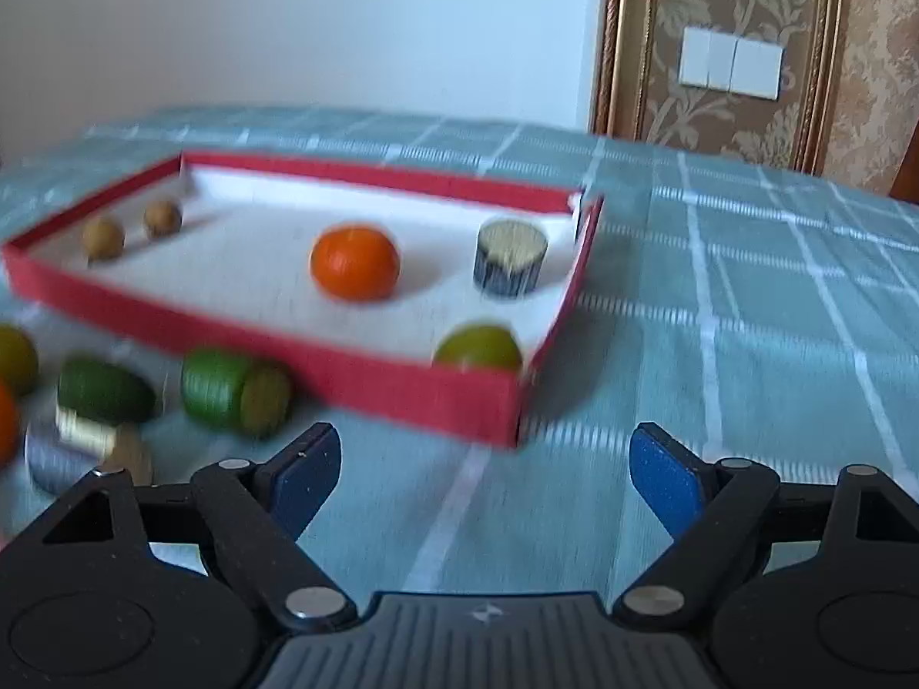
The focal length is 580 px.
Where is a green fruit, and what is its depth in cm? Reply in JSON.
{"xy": [476, 346], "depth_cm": 21.1}
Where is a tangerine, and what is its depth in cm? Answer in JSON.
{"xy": [357, 263], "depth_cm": 27.4}
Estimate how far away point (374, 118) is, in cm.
66.2
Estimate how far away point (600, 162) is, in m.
0.546
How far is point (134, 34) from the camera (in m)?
0.825
